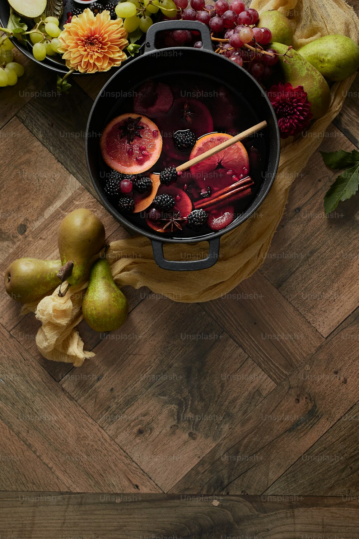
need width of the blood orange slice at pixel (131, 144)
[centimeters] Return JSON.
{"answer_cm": 7.8}
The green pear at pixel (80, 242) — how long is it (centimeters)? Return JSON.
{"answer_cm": 9.7}
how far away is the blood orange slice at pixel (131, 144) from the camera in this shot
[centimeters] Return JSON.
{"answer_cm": 68.6}
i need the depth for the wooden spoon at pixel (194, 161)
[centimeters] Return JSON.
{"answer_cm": 66.4}
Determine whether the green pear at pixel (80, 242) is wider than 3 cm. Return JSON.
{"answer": true}
